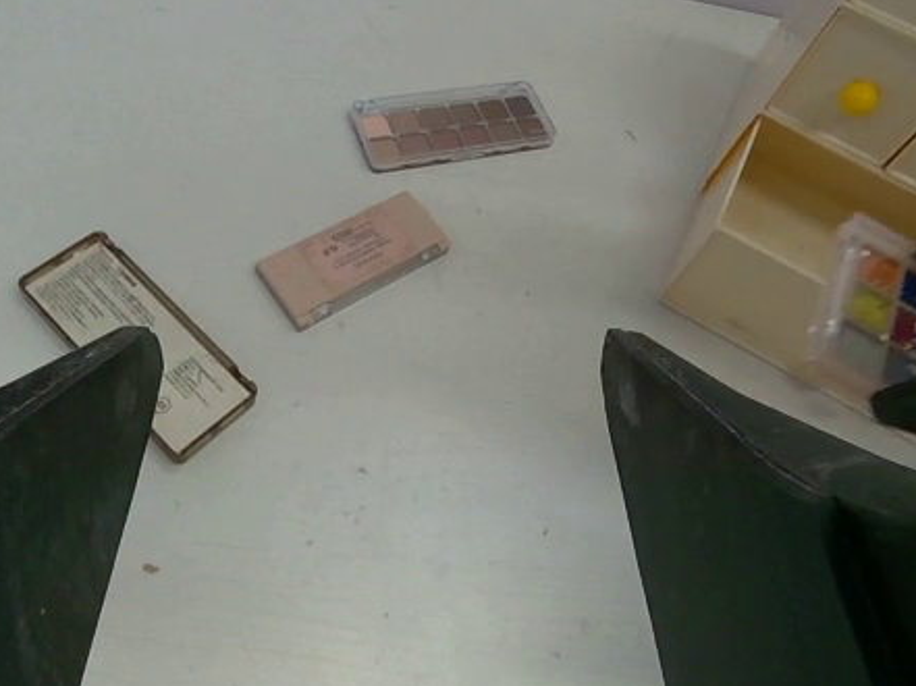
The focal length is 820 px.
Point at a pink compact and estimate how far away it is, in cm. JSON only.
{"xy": [354, 256], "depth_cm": 45.9}
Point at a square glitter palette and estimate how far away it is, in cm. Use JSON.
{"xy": [906, 312], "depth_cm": 30.7}
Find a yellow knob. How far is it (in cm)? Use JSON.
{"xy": [858, 96], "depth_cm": 44.2}
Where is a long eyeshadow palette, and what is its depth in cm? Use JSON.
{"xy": [453, 127], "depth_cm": 53.7}
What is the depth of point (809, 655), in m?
0.073
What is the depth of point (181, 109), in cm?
51.0
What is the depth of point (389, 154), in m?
0.513
